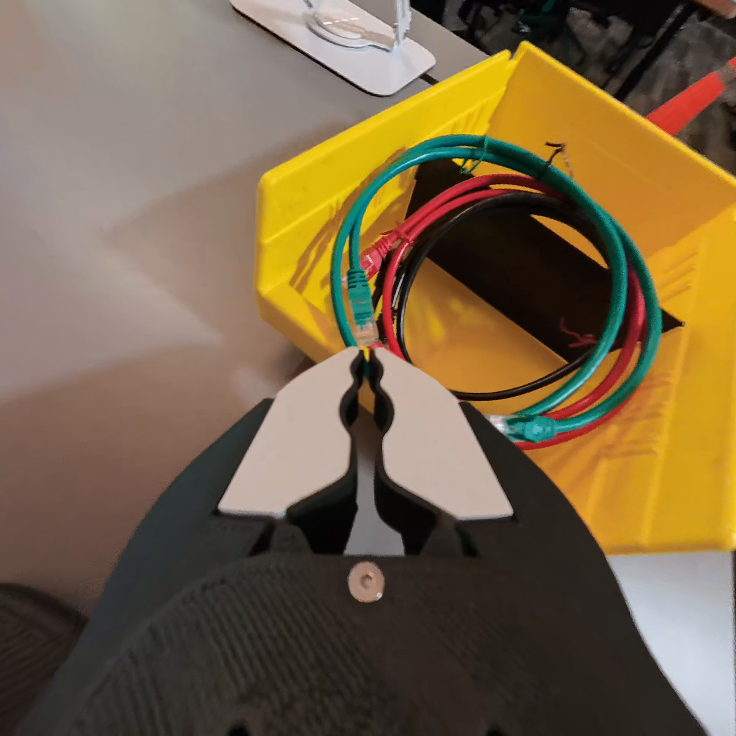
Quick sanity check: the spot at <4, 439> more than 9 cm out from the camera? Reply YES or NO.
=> YES
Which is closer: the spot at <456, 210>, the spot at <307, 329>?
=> the spot at <307, 329>
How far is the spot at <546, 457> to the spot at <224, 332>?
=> 21.8 cm
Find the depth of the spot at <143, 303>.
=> 19.4 cm
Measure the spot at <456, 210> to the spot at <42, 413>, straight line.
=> 25.7 cm
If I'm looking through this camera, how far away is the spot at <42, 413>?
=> 15.9 cm
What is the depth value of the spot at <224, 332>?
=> 19.9 cm
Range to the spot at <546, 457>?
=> 19.2 cm
